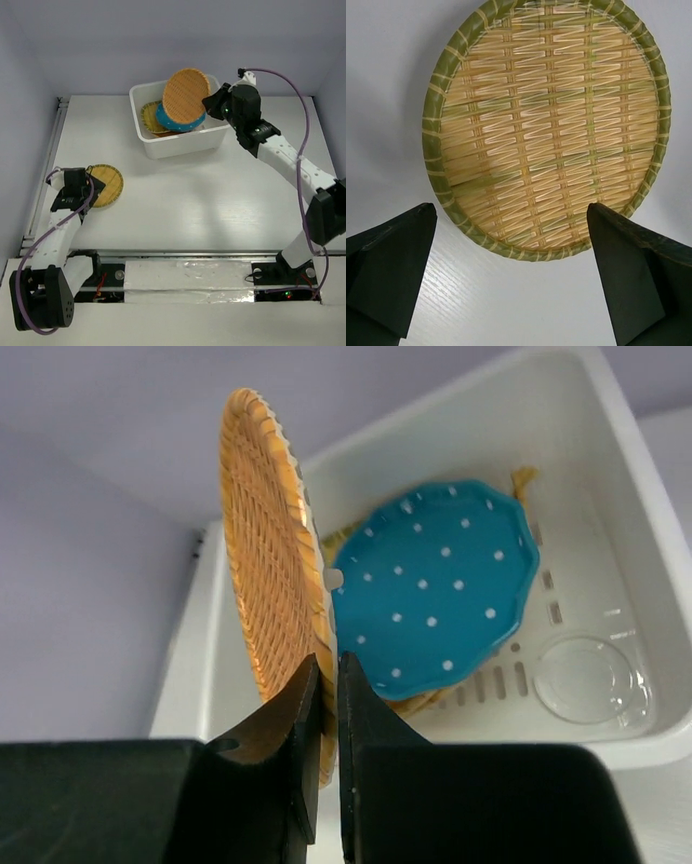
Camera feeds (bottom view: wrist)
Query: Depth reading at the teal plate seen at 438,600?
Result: 13.1 inches
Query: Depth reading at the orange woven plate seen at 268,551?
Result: 8.7 inches
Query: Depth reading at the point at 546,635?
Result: 14.2 inches
